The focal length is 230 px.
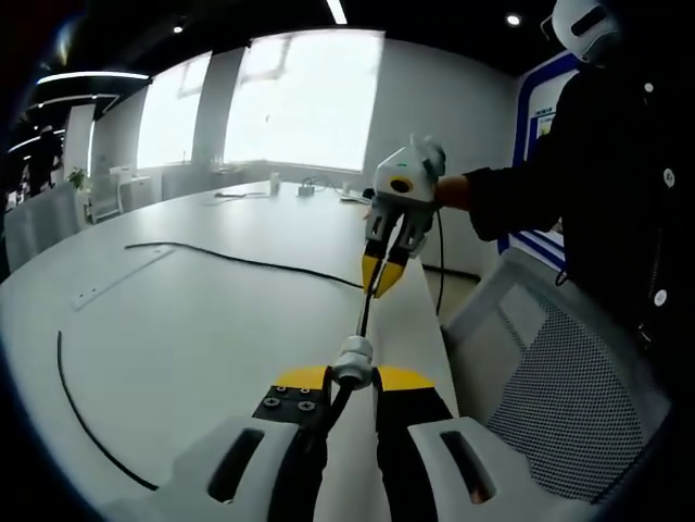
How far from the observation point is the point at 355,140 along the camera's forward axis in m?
2.200

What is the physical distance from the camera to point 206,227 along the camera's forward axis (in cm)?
58.2

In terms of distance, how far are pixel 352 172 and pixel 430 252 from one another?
121.0cm

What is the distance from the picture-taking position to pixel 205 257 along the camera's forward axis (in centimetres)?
42.1

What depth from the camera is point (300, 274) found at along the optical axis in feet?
1.397

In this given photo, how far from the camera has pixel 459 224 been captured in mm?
2269

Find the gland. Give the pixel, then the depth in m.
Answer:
(353, 360), 0.112 m

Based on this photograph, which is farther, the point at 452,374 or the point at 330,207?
the point at 330,207

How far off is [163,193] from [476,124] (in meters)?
4.109

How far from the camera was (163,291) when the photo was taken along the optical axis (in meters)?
0.285

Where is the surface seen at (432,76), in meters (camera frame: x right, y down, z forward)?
(0.859, -1.955, 1.707)

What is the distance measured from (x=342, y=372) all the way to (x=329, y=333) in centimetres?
19.0

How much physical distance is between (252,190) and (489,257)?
2435mm

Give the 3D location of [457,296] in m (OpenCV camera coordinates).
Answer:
(1.037, 0.326, 2.047)

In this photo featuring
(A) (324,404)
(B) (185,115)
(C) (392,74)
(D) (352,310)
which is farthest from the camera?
(B) (185,115)

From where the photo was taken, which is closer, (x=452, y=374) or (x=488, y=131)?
(x=452, y=374)

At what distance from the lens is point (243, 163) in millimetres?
2413

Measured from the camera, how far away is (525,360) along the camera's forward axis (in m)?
0.175
